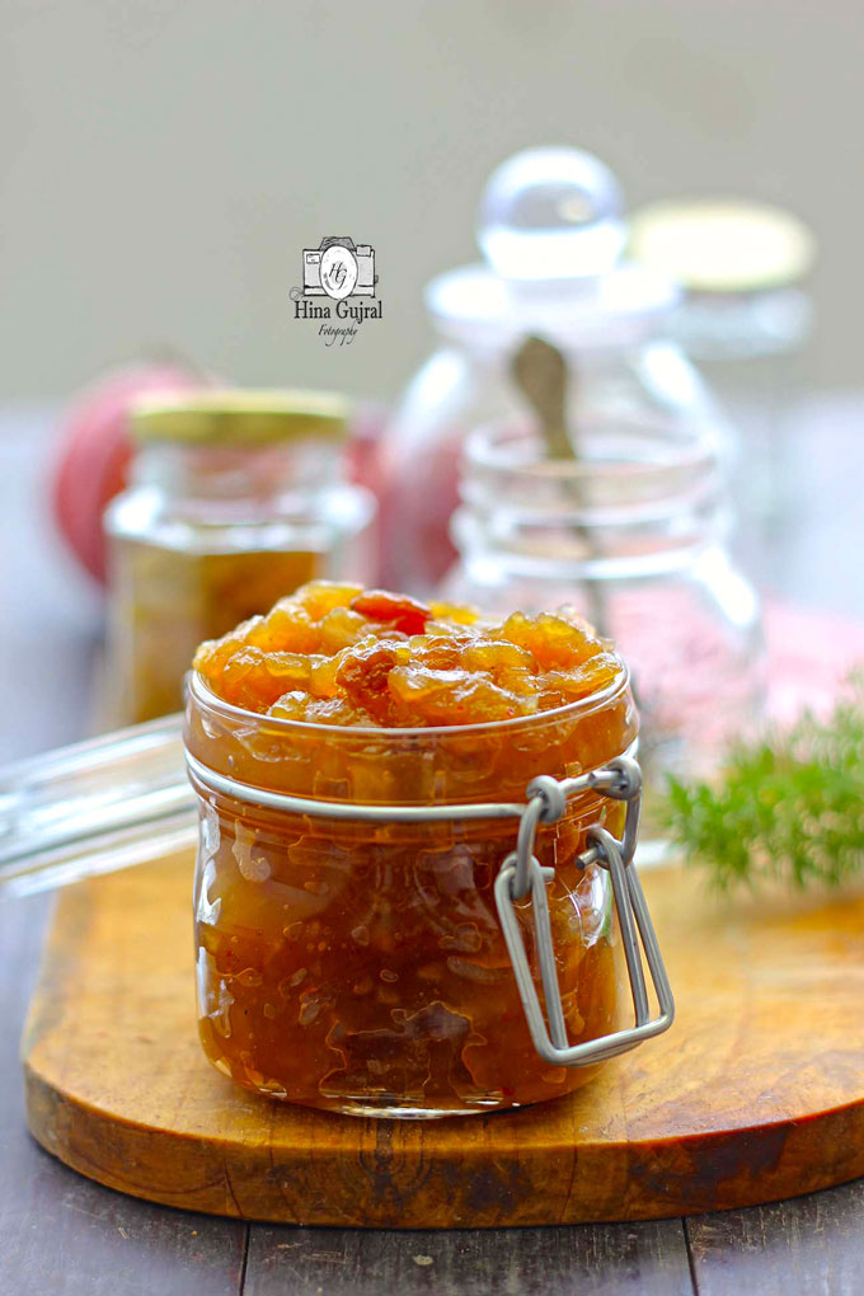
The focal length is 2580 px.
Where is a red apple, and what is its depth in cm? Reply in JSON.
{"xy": [104, 451], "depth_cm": 79.0}
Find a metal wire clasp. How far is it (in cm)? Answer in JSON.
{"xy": [627, 906], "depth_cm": 50.4}
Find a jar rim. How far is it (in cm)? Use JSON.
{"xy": [416, 731], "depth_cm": 48.0}
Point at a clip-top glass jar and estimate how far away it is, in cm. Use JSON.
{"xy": [414, 906], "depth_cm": 48.2}
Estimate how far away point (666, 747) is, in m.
0.635
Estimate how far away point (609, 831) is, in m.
0.510
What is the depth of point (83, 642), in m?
0.804
